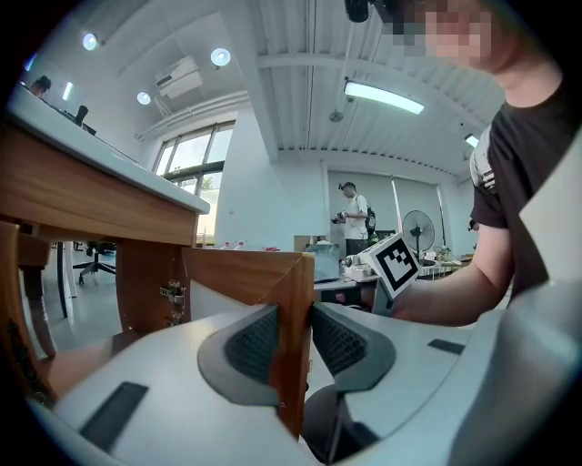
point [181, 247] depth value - 0.8 ft
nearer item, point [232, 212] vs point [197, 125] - point [232, 212]
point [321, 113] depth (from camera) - 6.1 ft
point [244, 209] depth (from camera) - 9.1 ft
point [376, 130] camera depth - 6.7 ft
